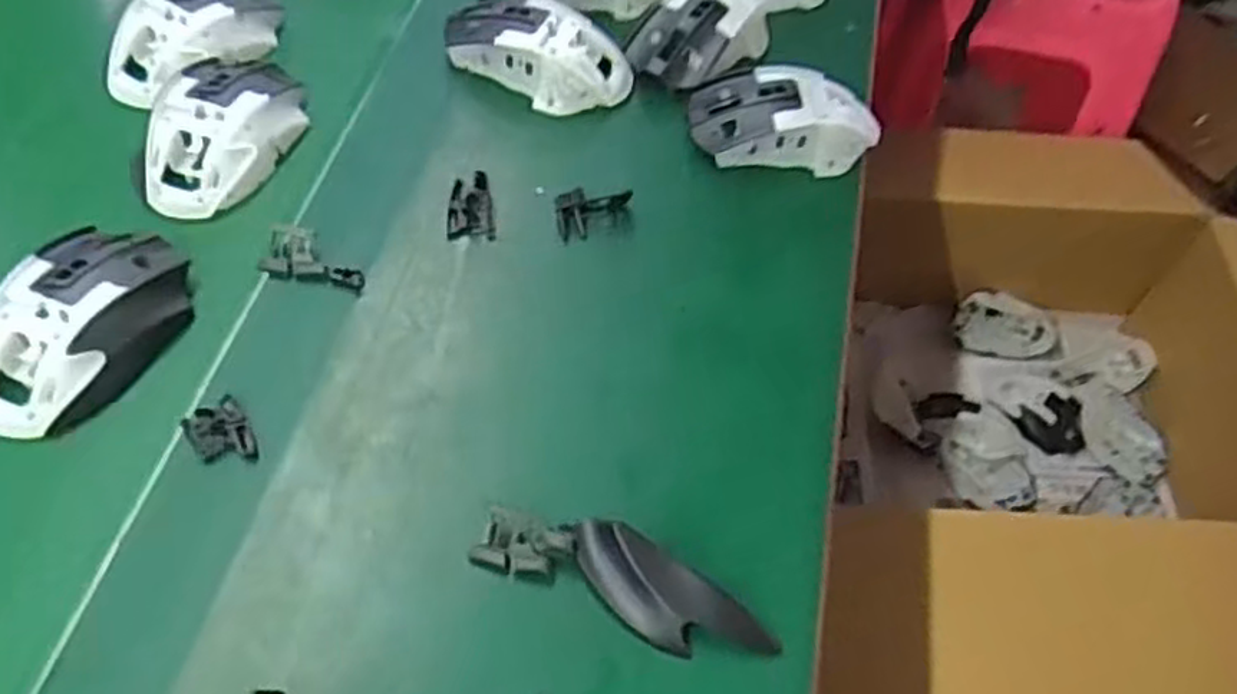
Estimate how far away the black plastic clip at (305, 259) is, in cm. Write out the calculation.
Edge pixels: (259, 260), (365, 281)
True size ≈ 5.6 cm
Size in pixels = √((365 - 259)² + (281 - 260)²) = 108 px
Focal length ≈ 960 px
Depth = focal length · true size / size in pixels = 960 · 5.6 / 108 = 49.8 cm
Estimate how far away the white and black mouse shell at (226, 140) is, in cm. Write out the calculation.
Edge pixels: (147, 126), (309, 126)
True size ≈ 9.0 cm
Size in pixels = 309 - 147 = 162 px
Depth = focal length · true size / size in pixels = 960 · 9.0 / 162 = 53.3 cm
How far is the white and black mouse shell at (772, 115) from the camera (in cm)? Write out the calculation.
Edge pixels: (687, 109), (880, 130)
True size ≈ 11.4 cm
Size in pixels = √((880 - 687)² + (130 - 109)²) = 194 px
Depth = focal length · true size / size in pixels = 960 · 11.4 / 194 = 56.4 cm
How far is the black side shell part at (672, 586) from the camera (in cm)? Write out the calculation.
Edge pixels: (572, 524), (767, 655)
True size ≈ 10.1 cm
Size in pixels = √((767 - 572)² + (655 - 524)²) = 235 px
Depth = focal length · true size / size in pixels = 960 · 10.1 / 235 = 41.3 cm
